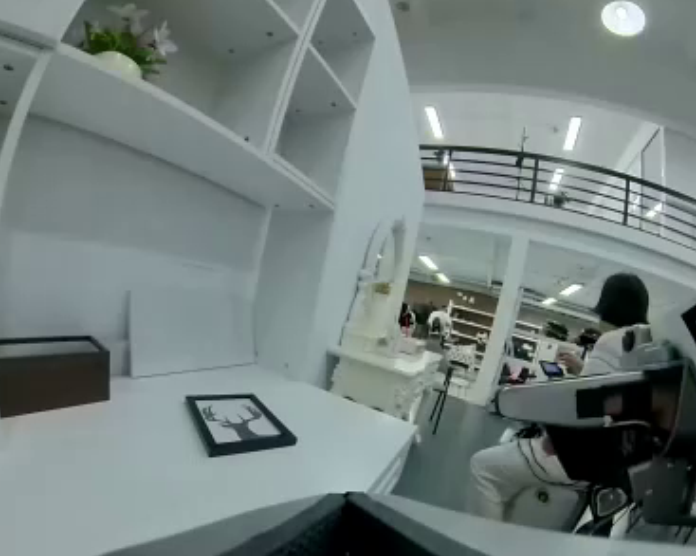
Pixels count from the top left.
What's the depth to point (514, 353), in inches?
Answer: approx. 145.8 in
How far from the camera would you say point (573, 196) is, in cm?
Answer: approx. 364.5 cm
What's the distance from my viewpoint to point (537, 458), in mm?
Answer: approx. 855 mm
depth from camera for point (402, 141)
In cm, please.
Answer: approx. 180.6 cm
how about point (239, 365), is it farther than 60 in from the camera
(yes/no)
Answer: no
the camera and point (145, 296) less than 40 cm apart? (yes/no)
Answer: no
